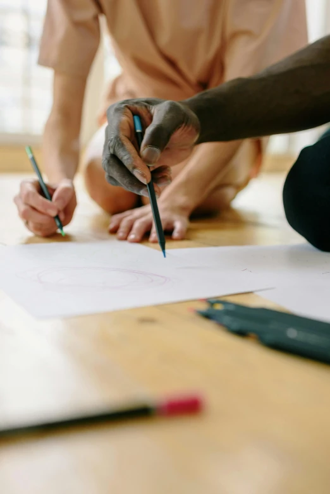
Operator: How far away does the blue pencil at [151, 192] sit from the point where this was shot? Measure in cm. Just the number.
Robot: 101.3
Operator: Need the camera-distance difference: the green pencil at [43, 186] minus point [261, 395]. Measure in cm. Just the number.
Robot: 53.0
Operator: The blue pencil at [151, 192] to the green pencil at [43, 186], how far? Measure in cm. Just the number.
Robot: 26.4
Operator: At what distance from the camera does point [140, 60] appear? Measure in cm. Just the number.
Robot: 154.7
